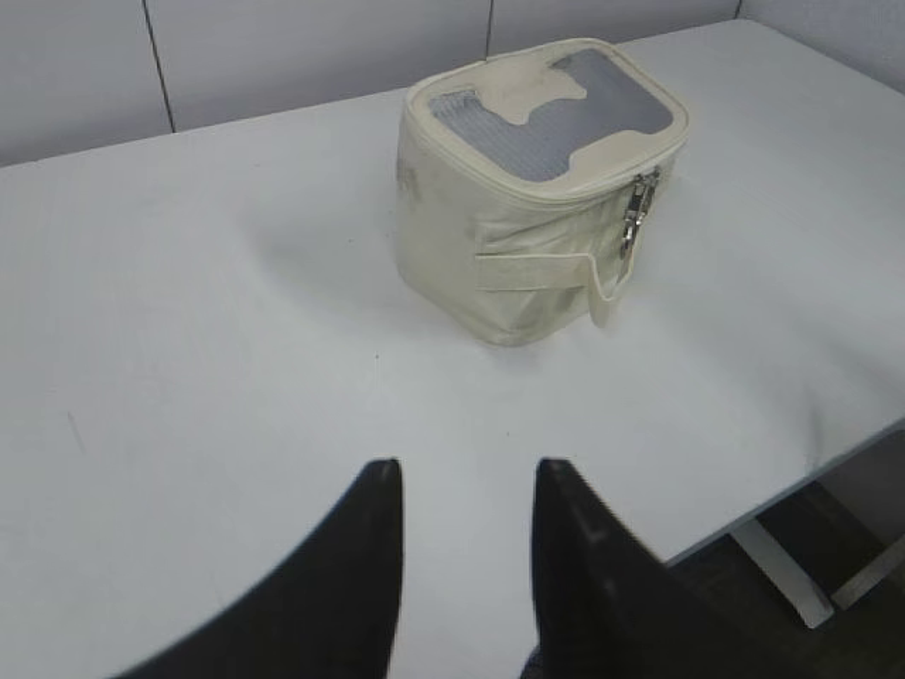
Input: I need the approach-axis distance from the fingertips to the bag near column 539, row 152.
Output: Approximately 30.8 cm.
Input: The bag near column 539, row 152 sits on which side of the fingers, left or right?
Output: Right.
